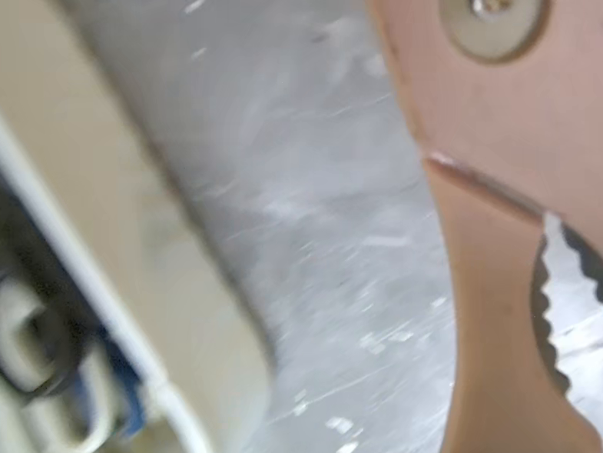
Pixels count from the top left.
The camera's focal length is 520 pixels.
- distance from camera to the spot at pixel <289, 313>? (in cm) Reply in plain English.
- The spot at pixel <289, 313> appears at a camera distance of 24.9 cm.
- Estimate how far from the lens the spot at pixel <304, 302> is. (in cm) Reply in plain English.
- The spot at pixel <304, 302> appears at a camera distance of 24.3 cm.
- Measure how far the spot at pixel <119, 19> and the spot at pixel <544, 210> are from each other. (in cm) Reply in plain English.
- The spot at pixel <119, 19> and the spot at pixel <544, 210> sit about 21.8 cm from each other.
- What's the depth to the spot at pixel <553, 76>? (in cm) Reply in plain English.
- From where the picture was taken, the spot at pixel <553, 76> is about 6.0 cm away.
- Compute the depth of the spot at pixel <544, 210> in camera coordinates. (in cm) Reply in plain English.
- Seen from the camera, the spot at pixel <544, 210> lies at a depth of 6.6 cm.
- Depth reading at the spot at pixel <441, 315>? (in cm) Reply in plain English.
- From the viewpoint of this photo, the spot at pixel <441, 315> is 21.4 cm away.
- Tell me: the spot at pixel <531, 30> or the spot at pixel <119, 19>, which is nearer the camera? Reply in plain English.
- Comparing the spot at pixel <531, 30> and the spot at pixel <119, 19>, the smaller distance from the camera belongs to the spot at pixel <531, 30>.
